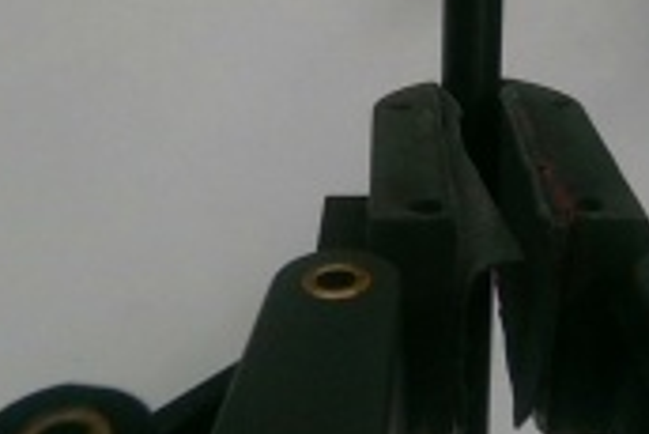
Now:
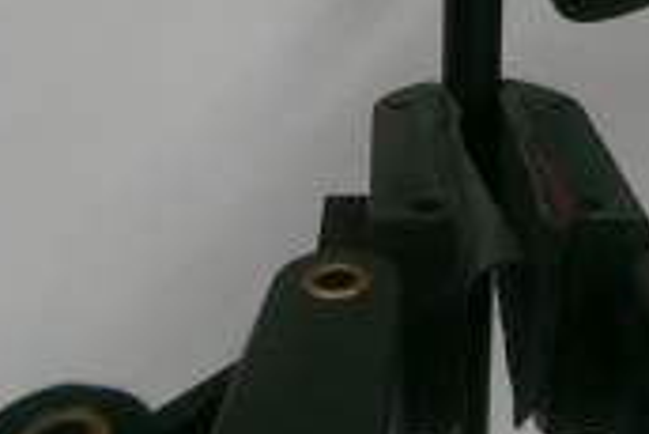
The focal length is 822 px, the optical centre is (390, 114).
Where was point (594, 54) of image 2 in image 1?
[642, 70]
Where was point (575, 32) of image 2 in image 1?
[625, 48]
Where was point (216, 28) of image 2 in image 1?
[296, 8]
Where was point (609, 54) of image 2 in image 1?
out of view
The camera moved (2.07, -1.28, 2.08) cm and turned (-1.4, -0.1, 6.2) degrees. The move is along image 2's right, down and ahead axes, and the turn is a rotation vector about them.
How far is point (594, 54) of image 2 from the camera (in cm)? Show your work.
Match in image 1: (642, 70)
Lens distortion: small
With the camera's turn undone = (642, 70) rotated by (1.4, 0.1, -6.2) degrees = (637, 23)
Disparity in x = 637 − 594 = 43 px
Pixels from centre = 637 − 390 = 247 px
Depth = (focal length × move right − pixels from centre × move ahead) / disparity = (822 × 2.07 − 247 × 2.08) / 43 = (1701.54 − 513.76) / 43 = 1187.78 / 43 = 27.6 cm
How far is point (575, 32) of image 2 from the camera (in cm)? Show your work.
Match in image 1: (625, 48)
Lens distortion: small
With the camera's turn undone = (625, 48) rotated by (1.4, 0.1, -6.2) degrees = (618, 3)
Disparity in x = 618 − 575 = 43 px
Pixels from centre = 618 − 390 = 228 px
Depth = (focal length × move right − pixels from centre × move ahead) / disparity = (822 × 2.07 − 228 × 2.08) / 43 = (1701.54 − 474.24) / 43 = 1227.3 / 43 = 28.5 cm
